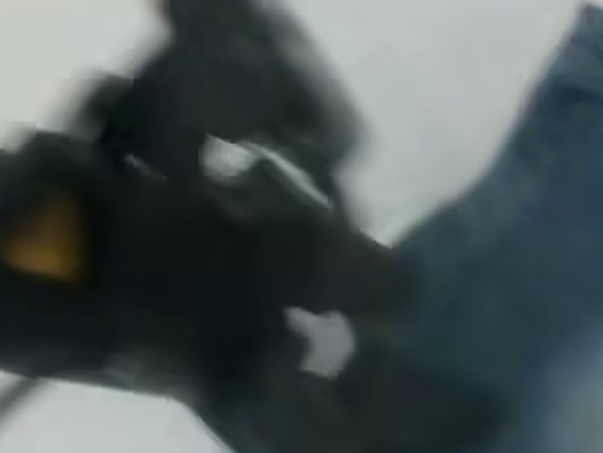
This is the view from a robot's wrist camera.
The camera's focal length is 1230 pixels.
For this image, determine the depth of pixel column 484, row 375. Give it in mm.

414 mm

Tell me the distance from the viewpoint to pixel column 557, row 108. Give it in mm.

433 mm

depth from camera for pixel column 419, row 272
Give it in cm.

45.0 cm

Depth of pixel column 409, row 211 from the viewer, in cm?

48.5 cm

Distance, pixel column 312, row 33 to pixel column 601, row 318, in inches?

9.1 in

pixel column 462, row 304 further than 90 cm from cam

no

